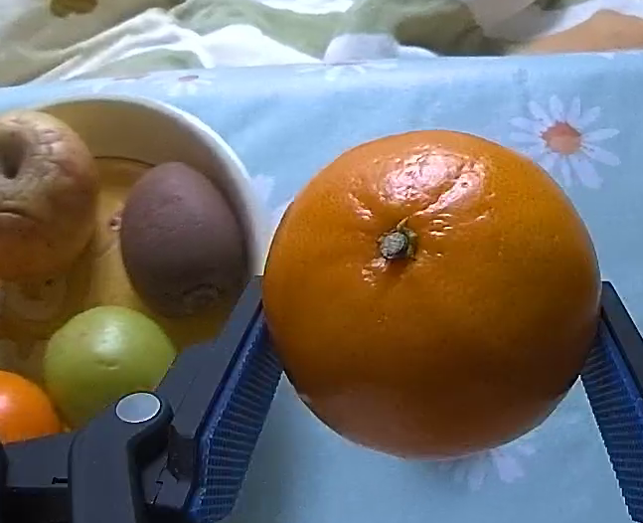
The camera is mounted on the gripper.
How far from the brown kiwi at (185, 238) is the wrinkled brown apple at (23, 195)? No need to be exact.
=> approx. 7 centimeters
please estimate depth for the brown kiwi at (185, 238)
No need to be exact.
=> approx. 22 centimeters
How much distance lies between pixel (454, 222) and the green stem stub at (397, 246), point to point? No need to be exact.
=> approx. 1 centimeter
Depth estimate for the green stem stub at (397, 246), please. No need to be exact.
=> approx. 9 centimeters
